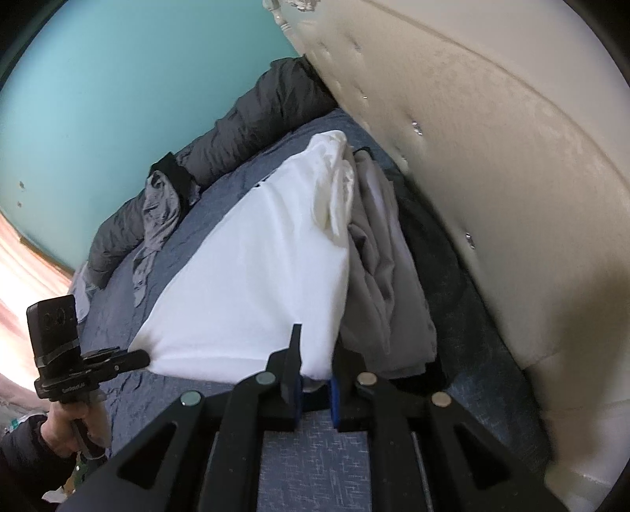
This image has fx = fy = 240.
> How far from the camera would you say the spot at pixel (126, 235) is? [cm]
Estimated at 103.9 cm.
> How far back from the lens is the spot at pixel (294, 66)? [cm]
58.2 cm.
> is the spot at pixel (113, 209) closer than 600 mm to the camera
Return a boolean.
false
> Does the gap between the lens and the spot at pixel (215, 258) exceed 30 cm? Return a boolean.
false
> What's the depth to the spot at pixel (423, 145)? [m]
It's 0.225 m away.
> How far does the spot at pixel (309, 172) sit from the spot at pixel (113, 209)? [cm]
Roughly 177.4 cm in a straight line.
